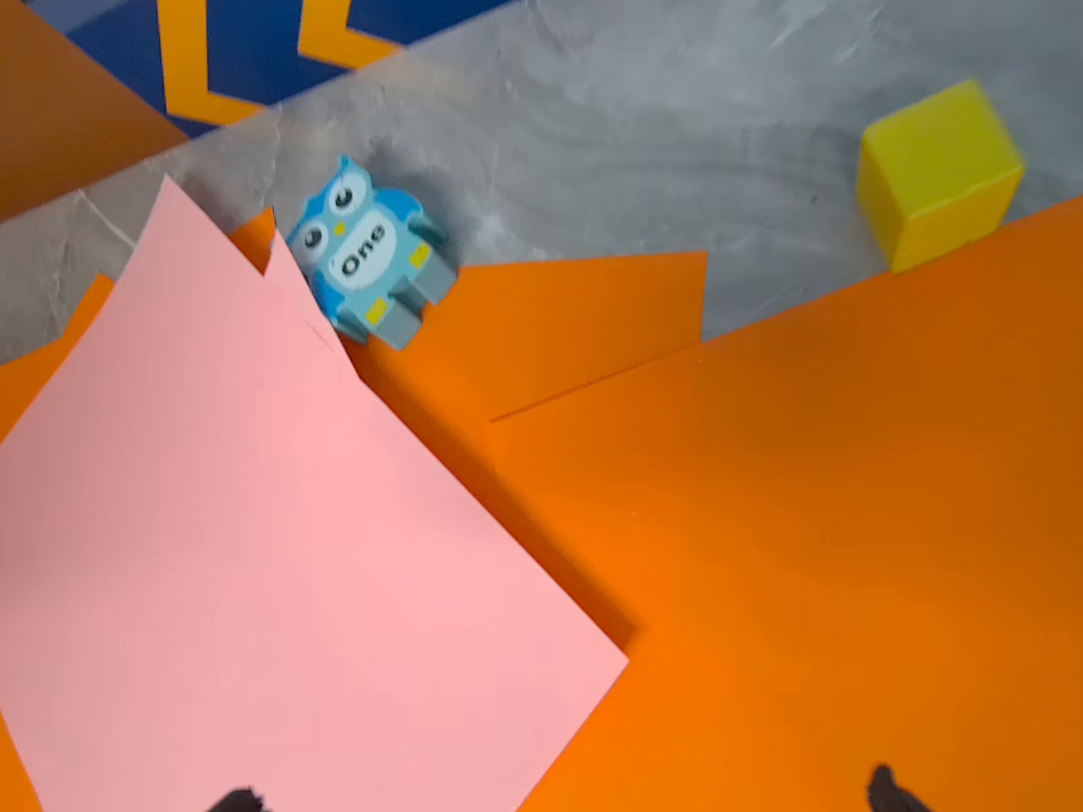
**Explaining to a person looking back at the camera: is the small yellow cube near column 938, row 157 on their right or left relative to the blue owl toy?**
Left.

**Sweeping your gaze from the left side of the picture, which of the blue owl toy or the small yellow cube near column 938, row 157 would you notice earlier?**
The blue owl toy.

